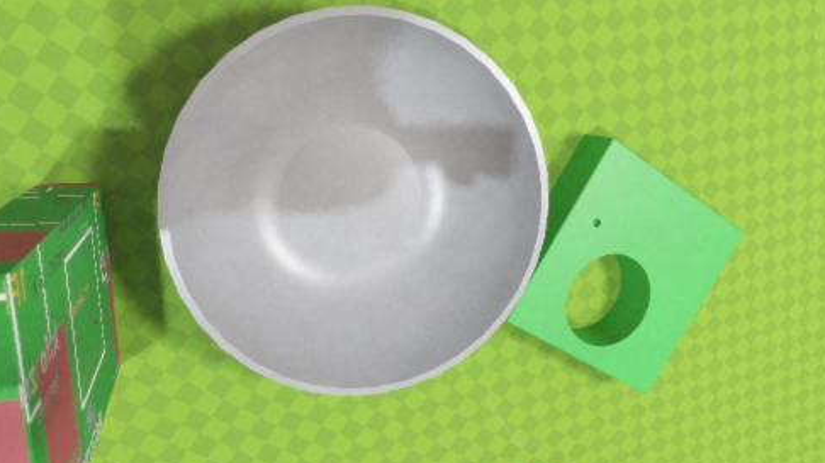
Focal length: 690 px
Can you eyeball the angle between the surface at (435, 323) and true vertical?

Roughly 38°.

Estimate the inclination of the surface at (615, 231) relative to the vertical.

Roughly 90°.

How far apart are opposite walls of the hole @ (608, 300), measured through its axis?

Roughly 47 millimeters.

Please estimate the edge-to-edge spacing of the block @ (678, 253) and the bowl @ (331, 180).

Roughly 14 millimeters.

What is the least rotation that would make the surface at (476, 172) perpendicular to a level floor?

Roughly 48°.

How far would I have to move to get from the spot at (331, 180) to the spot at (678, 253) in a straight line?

Roughly 170 millimeters.

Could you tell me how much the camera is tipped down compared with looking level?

Roughly 71°.

